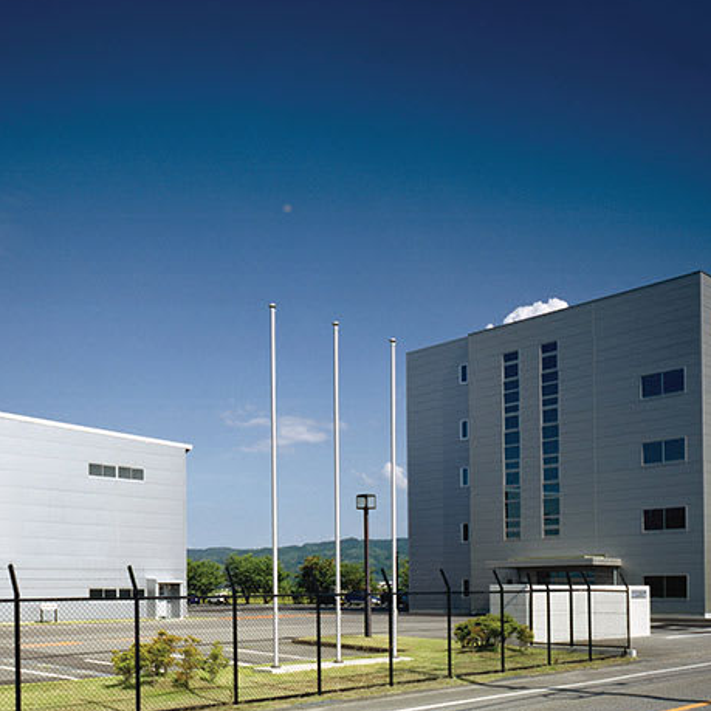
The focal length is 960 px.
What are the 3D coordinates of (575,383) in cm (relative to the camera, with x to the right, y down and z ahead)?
(1435, 184, 6259)

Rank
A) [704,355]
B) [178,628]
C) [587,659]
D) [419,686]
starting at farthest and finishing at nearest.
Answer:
[704,355] → [178,628] → [587,659] → [419,686]

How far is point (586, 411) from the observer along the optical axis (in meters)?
61.7

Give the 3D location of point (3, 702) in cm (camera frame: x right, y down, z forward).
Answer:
(-620, 612, 1690)

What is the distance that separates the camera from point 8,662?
82.7 feet

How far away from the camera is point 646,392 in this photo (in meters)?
59.0

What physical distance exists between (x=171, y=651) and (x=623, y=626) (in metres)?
21.7

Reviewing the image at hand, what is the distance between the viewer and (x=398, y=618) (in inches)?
2016

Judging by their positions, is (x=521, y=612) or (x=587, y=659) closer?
(x=587, y=659)

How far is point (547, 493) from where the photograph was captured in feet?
208

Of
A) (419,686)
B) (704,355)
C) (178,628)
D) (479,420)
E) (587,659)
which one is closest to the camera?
(419,686)

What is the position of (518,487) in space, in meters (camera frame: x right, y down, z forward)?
(11.06, 8.97, 65.10)

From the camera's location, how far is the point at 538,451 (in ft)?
210

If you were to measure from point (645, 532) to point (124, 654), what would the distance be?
149 ft

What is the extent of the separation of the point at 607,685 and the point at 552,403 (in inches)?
1792

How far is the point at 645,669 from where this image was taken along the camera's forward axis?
2273 centimetres

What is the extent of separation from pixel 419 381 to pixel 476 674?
2178 inches

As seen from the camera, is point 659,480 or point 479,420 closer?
point 659,480

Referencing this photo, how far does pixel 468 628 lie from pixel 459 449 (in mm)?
46808

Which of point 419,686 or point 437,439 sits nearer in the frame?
point 419,686

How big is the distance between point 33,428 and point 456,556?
3301 centimetres

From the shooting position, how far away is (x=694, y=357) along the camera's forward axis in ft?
186

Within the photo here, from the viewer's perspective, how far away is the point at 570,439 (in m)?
62.3
